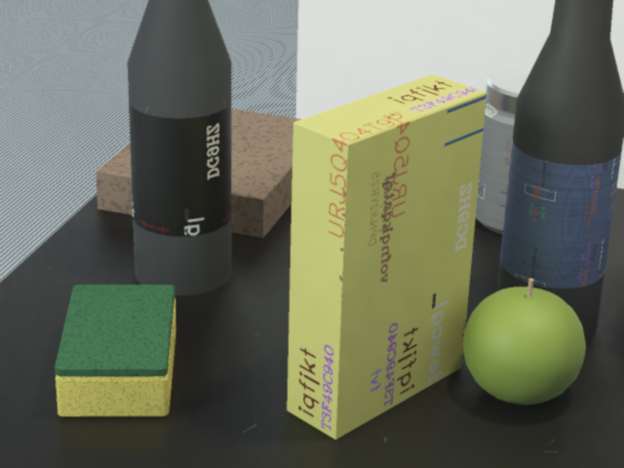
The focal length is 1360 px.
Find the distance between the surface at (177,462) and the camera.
approximately 0.671 meters
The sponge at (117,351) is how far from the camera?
approximately 0.703 meters
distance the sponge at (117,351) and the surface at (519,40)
approximately 0.730 meters
